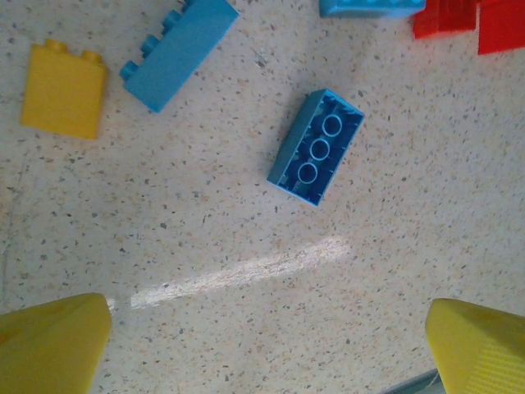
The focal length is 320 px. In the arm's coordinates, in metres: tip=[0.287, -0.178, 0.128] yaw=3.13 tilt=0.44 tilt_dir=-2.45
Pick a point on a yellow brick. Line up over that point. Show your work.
Yellow brick: at (66, 84)
Going straight down, the gripper lands at: (205, 217)
Offset right in the image ≈ -0.067 m
Offset up in the image ≈ 0.076 m
Image right, in the arm's axes = (cos(yaw), sin(yaw)) = (cos(3.13), sin(3.13)) = (-1.000, 0.012)
Image up, in the arm's axes = (-sin(yaw), cos(yaw)) = (-0.012, -1.000)
Move = offset right · image right + offset up · image up = -0.067 · (-1.000, 0.012) + 0.076 · (-0.012, -1.000) = (0.066, -0.077) m
New position = tip + move = (0.287, -0.178) + (0.066, -0.077) = (0.353, -0.255) m
Distance to move = √(0.066² + (-0.077)²) = 0.101 m
Already lined up (within 0.02 m)? 0.101 ≥ 0.02, so no
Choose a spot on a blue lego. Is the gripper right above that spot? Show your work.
Blue lego: at (325, 126)
Going straight down, the gripper lands at: (205, 217)
Offset right in the image ≈ 0.072 m
Offset up in the image ≈ 0.056 m
Image right, in the arm's axes = (cos(yaw), sin(yaw)) = (cos(3.13), sin(3.13)) = (-1.000, 0.012)
Image up, in the arm's axes = (-sin(yaw), cos(yaw)) = (-0.012, -1.000)
Move = offset right · image right + offset up · image up = 0.072 · (-1.000, 0.012) + 0.056 · (-0.012, -1.000) = (-0.073, -0.055) m
New position = tip + move = (0.287, -0.178) + (-0.073, -0.055) = (0.214, -0.233) m
Distance to move = √((-0.073)² + (-0.055)²) = 0.091 m
Lined up (within 0.02 m)? 0.091 ≥ 0.02, so no
